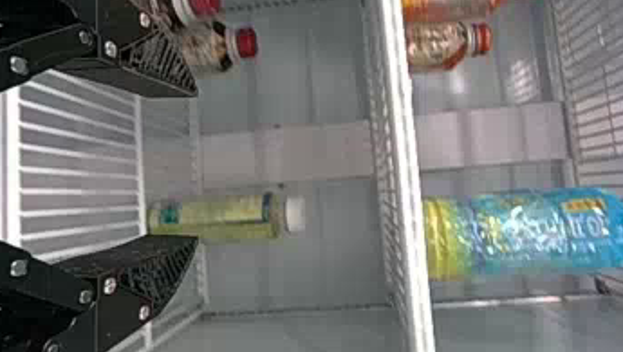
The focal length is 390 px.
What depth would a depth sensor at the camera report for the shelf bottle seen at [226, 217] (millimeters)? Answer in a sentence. The depth is 441 mm.
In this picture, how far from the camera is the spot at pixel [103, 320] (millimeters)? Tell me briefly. Around 122 mm.
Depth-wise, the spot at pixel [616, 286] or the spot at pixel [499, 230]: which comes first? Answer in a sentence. I'd say the spot at pixel [499, 230].
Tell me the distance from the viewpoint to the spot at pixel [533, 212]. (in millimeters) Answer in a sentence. The spot at pixel [533, 212] sits about 288 mm away.
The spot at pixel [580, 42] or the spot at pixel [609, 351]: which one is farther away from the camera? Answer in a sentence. That would be the spot at pixel [580, 42].
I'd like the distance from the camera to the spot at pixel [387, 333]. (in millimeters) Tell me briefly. Looks like 458 mm.
